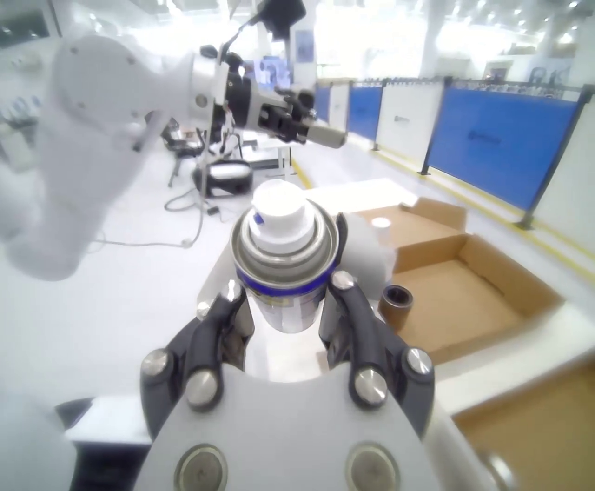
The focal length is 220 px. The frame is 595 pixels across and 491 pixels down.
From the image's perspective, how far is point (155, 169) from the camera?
3919 millimetres

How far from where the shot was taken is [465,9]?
2.651 metres

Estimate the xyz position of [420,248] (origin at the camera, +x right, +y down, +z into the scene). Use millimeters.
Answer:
(293, 23, 492)

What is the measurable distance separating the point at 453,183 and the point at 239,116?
10.774ft

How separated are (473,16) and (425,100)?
4.390 feet

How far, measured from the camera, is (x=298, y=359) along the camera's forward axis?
37.0cm

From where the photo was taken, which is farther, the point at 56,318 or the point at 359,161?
the point at 359,161

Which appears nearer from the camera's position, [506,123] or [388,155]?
[506,123]

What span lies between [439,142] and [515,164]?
3.331ft

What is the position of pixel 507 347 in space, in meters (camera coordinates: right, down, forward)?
(0.364, 0.182, 0.344)

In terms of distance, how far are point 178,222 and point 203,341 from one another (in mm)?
2531

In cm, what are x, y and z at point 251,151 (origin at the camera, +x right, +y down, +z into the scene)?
(-76.0, -166.4, 430.5)

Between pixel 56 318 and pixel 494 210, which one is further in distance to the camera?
pixel 494 210

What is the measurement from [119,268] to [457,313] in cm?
219.8

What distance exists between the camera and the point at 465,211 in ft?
1.660

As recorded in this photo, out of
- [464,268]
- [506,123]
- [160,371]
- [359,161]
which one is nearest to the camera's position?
[160,371]

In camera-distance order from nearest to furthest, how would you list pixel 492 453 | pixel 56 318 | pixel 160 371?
pixel 160 371, pixel 492 453, pixel 56 318

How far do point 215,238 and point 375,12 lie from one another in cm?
482.7

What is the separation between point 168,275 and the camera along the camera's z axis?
1672 mm

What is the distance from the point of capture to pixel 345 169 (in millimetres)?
3377

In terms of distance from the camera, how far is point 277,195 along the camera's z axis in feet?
0.241

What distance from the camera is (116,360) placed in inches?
45.11

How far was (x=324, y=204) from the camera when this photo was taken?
819 millimetres
